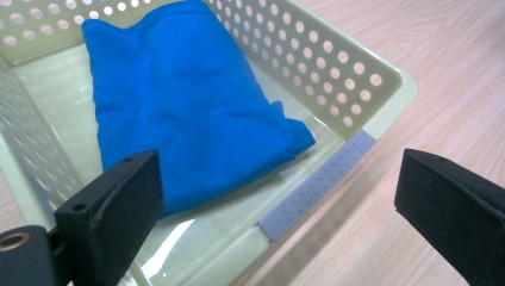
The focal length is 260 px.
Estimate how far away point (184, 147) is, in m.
0.187
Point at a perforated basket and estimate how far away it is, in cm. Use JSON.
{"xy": [334, 66], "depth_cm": 20.5}
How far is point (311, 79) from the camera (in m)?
0.229
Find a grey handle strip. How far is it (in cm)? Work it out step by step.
Location: (316, 185)
Endpoints: (309, 177), (325, 193)
Size in the image = √((325 − 309)² + (193 − 177)²) = 23 px
Actual size ≈ 1.0 cm
Distance = focal length × actual size ÷ size in the image = 260 × 1.0 ÷ 23 = 11.3 cm
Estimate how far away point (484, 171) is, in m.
0.237
